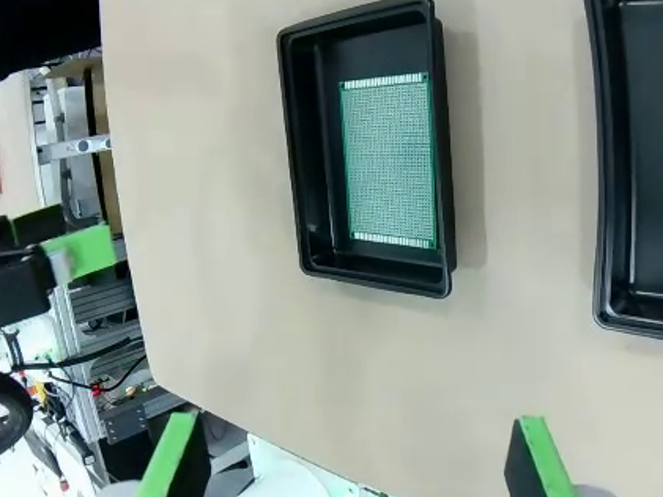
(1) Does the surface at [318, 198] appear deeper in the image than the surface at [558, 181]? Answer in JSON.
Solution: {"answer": true}
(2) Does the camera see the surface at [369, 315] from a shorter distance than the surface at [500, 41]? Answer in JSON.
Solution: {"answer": false}
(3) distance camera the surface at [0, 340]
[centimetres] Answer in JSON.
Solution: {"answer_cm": 146.4}
